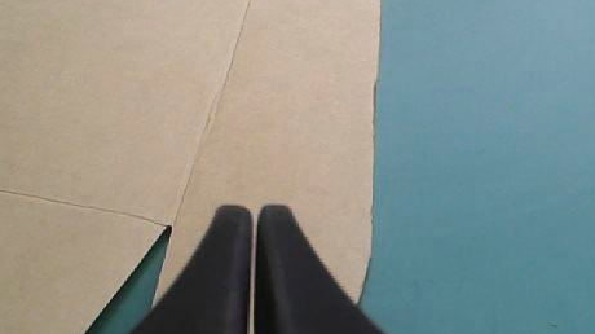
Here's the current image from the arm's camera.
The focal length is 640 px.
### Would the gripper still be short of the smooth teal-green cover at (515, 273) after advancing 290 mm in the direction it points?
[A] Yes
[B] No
[B] No

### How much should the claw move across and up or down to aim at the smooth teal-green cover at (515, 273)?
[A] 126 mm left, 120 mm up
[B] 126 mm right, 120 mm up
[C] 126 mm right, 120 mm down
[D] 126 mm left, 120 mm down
[C] 126 mm right, 120 mm down

